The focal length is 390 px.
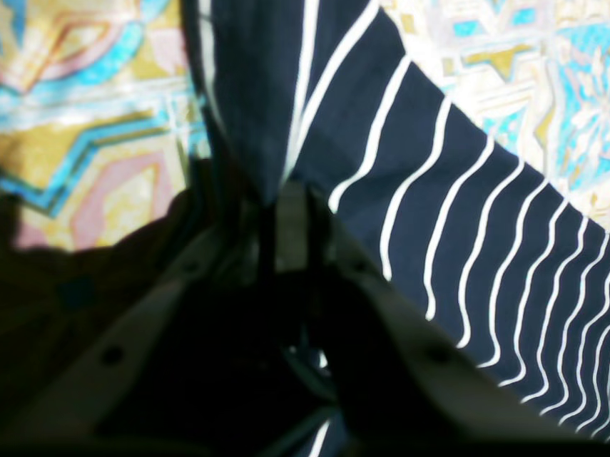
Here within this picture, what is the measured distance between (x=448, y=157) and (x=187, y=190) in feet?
0.35

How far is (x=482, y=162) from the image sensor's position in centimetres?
16.8

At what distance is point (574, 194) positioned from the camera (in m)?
0.22

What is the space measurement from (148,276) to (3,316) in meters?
0.03

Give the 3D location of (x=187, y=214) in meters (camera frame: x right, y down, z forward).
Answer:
(-0.031, -0.004, 0.100)

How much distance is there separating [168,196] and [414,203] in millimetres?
94

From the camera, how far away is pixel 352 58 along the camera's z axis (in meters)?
0.13

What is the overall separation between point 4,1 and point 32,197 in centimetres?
4.0

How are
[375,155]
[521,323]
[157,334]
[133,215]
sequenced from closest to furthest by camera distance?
[157,334] < [133,215] < [375,155] < [521,323]

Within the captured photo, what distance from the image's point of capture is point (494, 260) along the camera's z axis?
186 millimetres

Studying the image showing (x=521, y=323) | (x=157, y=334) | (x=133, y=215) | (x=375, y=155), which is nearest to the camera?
(x=157, y=334)

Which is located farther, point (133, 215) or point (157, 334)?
point (133, 215)

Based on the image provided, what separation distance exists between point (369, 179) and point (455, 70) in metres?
0.06

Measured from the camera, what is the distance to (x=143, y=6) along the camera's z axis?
0.09m

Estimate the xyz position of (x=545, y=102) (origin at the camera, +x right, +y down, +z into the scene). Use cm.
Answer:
(11.7, -6.2, 19.6)

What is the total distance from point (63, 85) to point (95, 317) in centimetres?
5.5

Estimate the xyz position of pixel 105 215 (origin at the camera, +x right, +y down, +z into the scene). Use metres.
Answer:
(-0.048, -0.003, 0.092)

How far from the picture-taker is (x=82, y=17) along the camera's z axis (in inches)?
3.29

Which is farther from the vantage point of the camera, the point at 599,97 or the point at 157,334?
the point at 599,97

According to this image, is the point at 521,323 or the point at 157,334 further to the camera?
the point at 521,323

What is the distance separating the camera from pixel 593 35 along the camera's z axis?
21.3cm

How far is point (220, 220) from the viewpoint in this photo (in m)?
0.10

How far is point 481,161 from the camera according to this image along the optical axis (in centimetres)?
16.8
